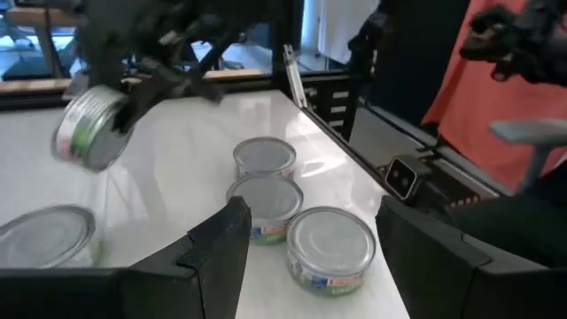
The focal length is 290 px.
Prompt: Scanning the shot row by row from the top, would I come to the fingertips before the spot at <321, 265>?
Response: Yes.

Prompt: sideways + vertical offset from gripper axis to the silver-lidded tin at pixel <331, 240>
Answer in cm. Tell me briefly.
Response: Go 3.3 centimetres right and 10.8 centimetres down.

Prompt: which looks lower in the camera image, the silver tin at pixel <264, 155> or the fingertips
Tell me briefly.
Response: In the camera image, the fingertips appear lower than the silver tin at pixel <264, 155>.

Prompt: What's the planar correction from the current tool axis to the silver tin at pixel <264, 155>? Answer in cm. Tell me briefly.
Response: Shift 4.1 centimetres left and 6.8 centimetres down.

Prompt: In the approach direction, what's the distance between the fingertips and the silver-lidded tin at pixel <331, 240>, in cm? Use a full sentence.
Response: The forward distance from the fingertips along the approach axis to the silver-lidded tin at pixel <331, 240> is 13.6 centimetres.

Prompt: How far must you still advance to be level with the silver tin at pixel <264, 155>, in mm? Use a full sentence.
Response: The gripper's remaining advance to be level with the silver tin at pixel <264, 155> is 272 millimetres.

